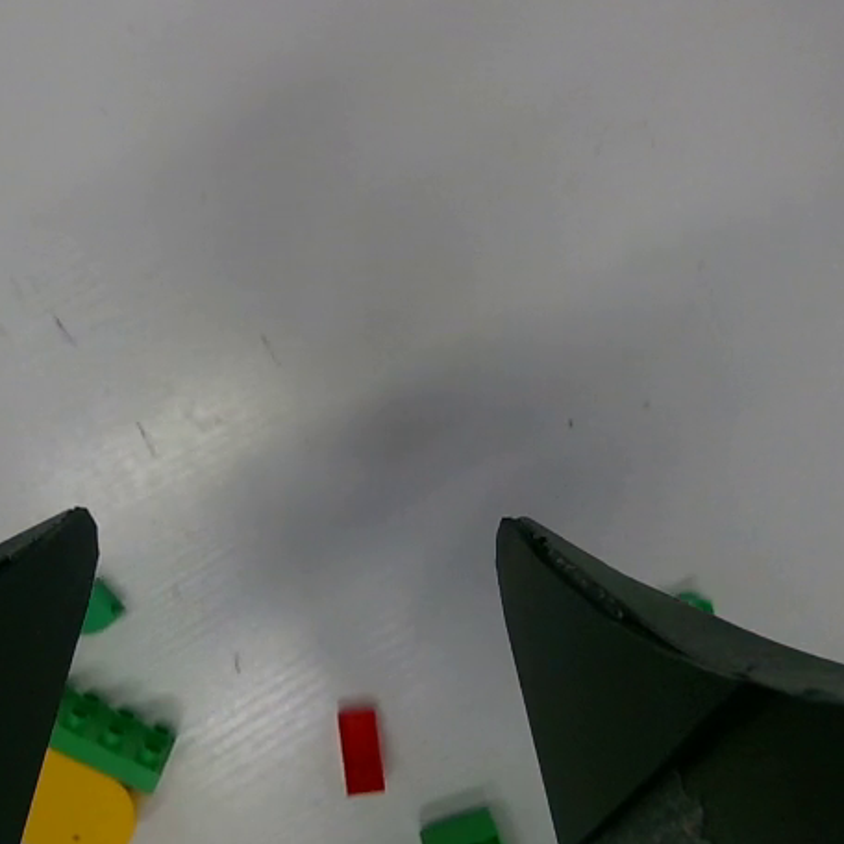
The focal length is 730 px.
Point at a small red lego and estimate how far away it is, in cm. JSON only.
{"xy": [356, 722], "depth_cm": 30.1}
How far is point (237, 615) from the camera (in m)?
0.308
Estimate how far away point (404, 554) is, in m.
0.308
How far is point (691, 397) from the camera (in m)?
0.307
